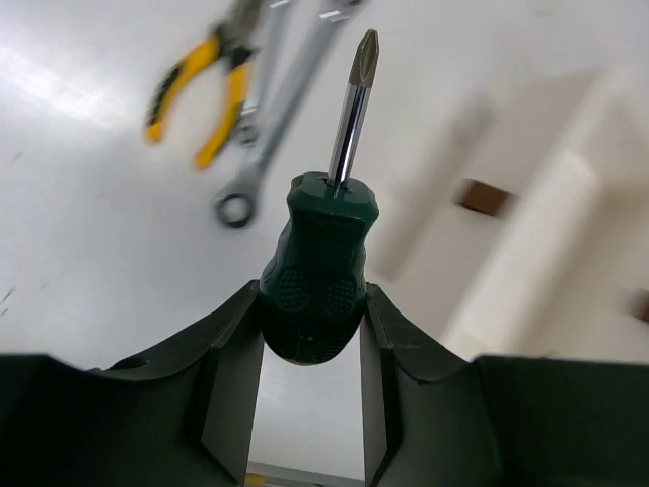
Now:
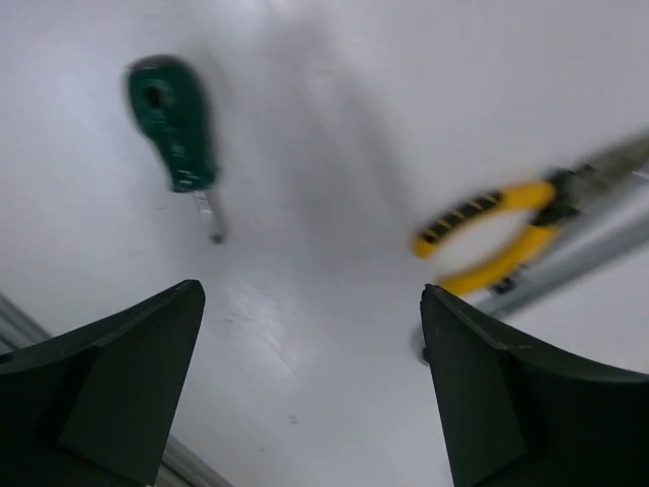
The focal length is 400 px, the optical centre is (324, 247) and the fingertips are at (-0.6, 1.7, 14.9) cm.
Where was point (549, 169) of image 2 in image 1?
[212, 25]
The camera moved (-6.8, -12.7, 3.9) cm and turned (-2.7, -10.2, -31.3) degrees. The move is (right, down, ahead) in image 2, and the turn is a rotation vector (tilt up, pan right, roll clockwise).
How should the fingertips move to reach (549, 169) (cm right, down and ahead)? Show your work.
In image 1: (212, 25)
Lens distortion: small
Corrected for the turn = (212, 25) rotated by (2.7, 10.2, 31.3) degrees = (418, -6)
Parallax in y = -6 - 169 = -175 px
Pixels from centre = -6 - 247 = -253 px
Depth = (focal length * move down - pixels from centre * move ahead) / parallax = (400 * (-12.7) - (-253) * 3.9) / (-175) = (-5080 - (-986.7)) / (-175) = -4093.3 / (-175) = 23.4 cm
Right of the camera = (x - centre x) * depth / focal length = (549 - 324) * 23.4 / 400 = 13.2 cm
Down from the camera = (y - centre y) * depth / focal length = (169 - 247) * 23.4 / 400 = -4.6 cm
Offset = (right, down, depth) - fingertips = (13.2, -4.6, 23.4) - (-0.6, 1.7, 14.9) = (13.8, -6.3, 8.5) cm
If I closed now, would that point be between the fingertips? no
